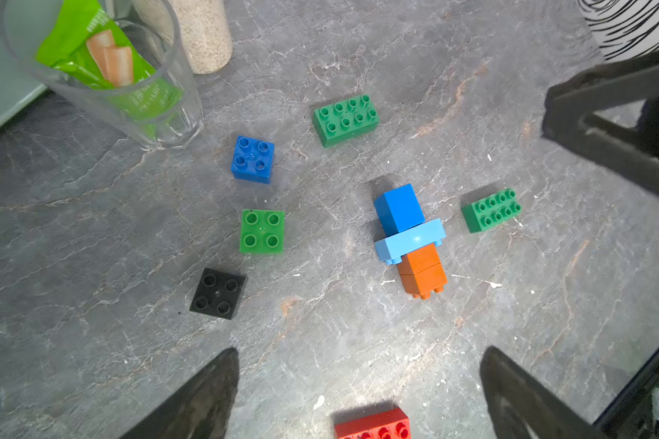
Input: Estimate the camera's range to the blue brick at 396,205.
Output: 24.4cm
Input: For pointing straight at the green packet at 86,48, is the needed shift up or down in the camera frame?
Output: up
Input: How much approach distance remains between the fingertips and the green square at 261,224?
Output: 11.3cm
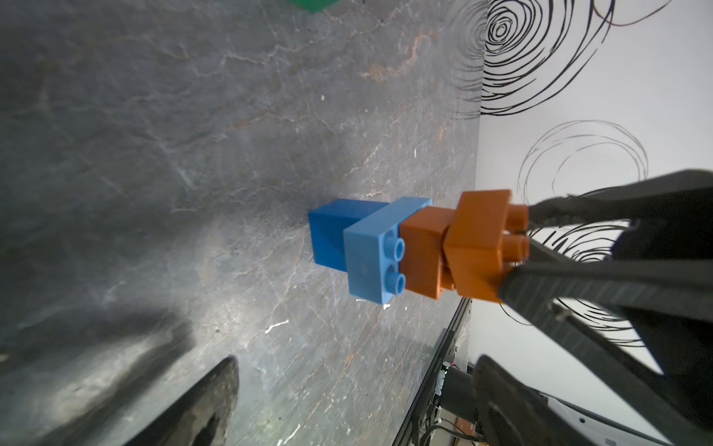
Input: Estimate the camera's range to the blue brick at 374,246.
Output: 10.4cm
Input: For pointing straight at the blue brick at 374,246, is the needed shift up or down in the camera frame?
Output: up
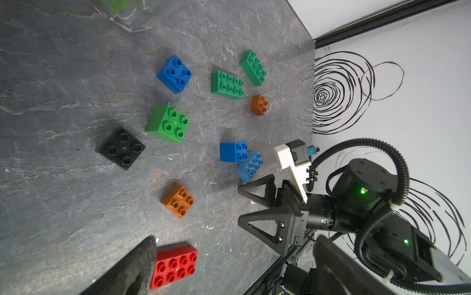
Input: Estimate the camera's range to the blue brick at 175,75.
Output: 21.4cm
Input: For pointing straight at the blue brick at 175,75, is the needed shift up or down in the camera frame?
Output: up
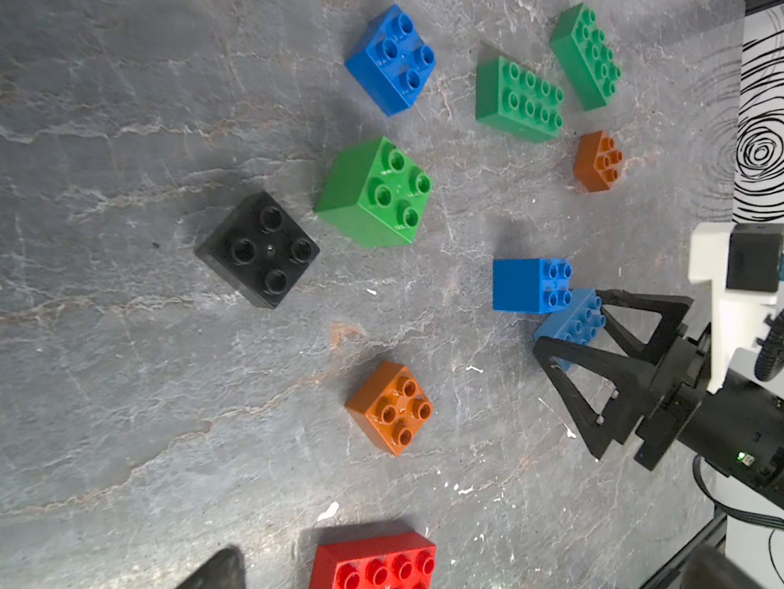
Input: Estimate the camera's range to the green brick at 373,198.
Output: 18.6cm
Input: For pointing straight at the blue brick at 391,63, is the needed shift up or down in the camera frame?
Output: up
